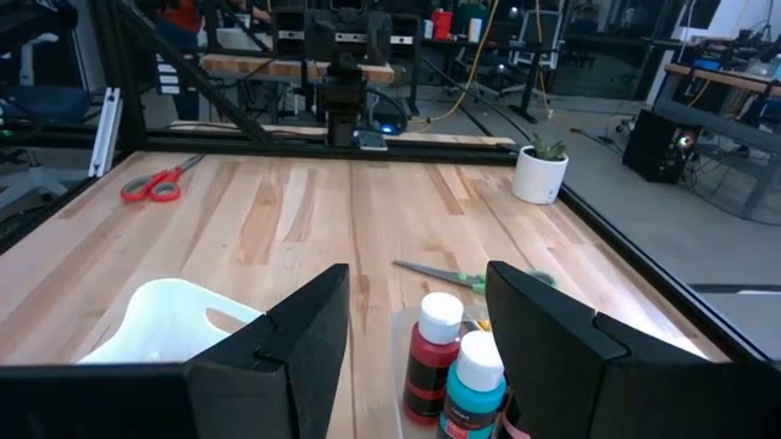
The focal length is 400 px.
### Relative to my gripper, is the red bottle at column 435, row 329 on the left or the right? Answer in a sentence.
To grasp the red bottle at column 435, row 329, the jaws have to slide right.

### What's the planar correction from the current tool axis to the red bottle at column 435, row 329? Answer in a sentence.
Aligning the claw with the red bottle at column 435, row 329 in the end effector's frame takes 1.7 cm to the right and 9.4 cm down.

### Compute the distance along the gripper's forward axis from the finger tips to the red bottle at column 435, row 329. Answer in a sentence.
The fingertips would draw level with the red bottle at column 435, row 329 after a forward move of 10.7 cm.

